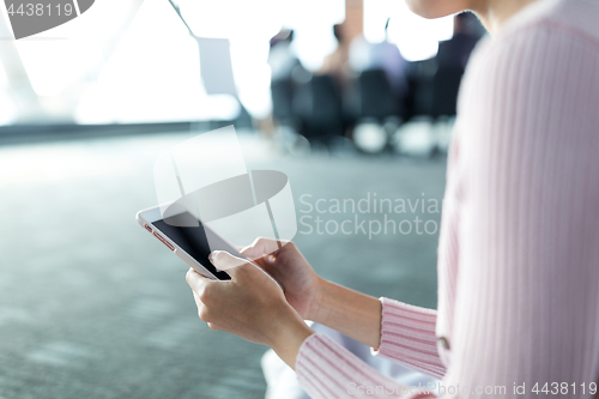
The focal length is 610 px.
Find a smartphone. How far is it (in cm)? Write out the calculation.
Location: (187, 240)
Edge pixels: (139, 211), (230, 277)
Size in pixels = √((230 − 139)² + (277 − 211)²) = 112 px
Actual size ≈ 13.0 cm
Distance from the camera = focal length × actual size / size in pixels = 610 × 13.0 / 112 = 70.8 cm
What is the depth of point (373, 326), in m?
0.770
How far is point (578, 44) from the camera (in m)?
0.428
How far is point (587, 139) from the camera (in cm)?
43.5
